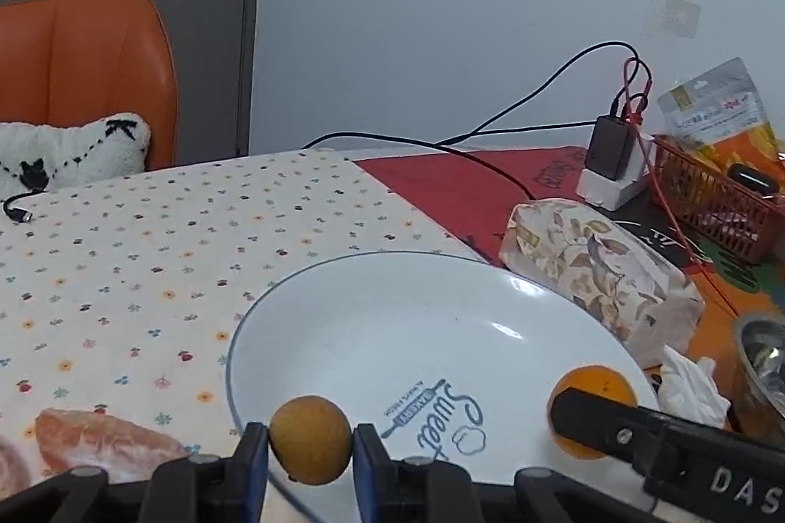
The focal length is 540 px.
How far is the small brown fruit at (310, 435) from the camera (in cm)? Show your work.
Real size ≈ 2.6 cm
Edges: (292, 399), (333, 481)
Size in the image = √((333 − 292)² + (481 − 399)²) = 92 px
Distance from the camera = focal length × real size / size in the image = 540 × 2.6 / 92 = 15.3 cm
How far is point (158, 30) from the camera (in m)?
0.723
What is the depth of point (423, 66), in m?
1.036
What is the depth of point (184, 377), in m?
0.267
